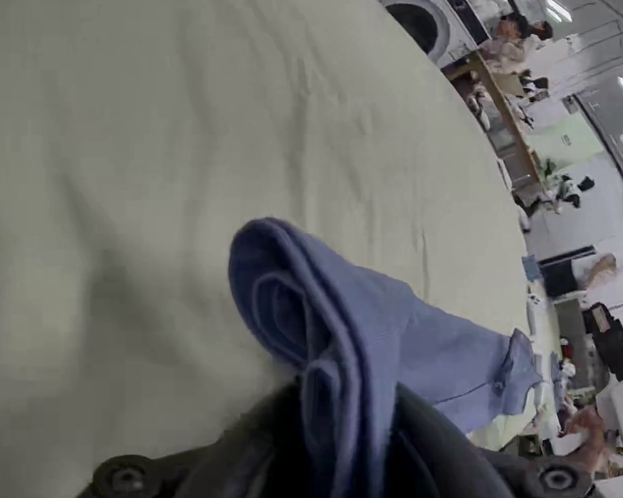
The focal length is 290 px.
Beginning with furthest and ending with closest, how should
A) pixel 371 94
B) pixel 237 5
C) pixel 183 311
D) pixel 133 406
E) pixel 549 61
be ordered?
pixel 549 61 → pixel 371 94 → pixel 237 5 → pixel 183 311 → pixel 133 406

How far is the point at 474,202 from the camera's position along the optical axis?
552 millimetres

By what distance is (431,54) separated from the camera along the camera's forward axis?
1.203m

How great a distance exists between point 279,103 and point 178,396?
8.56 inches

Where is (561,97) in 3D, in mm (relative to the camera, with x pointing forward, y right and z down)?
(4346, 5660, -3434)

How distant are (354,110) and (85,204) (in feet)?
0.924

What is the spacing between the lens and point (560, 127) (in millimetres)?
3680

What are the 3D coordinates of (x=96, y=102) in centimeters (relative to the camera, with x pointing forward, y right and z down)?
(11.8, -11.9, -7.7)

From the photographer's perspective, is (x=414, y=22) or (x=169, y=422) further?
(x=414, y=22)

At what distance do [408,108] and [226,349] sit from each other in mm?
461

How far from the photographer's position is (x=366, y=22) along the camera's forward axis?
1.545 feet

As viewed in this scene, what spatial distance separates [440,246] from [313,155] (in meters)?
0.225

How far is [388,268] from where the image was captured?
0.261 meters

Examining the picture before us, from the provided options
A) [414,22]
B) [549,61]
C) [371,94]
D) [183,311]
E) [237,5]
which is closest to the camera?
[183,311]

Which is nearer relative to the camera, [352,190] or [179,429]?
[179,429]

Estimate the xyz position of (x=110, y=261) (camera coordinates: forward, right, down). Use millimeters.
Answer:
(114, -93, 7)

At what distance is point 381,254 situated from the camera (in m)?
0.260

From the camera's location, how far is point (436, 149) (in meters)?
0.470

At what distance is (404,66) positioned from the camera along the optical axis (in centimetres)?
52.9

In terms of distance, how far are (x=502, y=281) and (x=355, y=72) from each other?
534 millimetres

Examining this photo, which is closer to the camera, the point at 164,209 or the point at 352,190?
the point at 164,209

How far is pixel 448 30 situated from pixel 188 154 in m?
1.534

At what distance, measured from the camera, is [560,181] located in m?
3.056
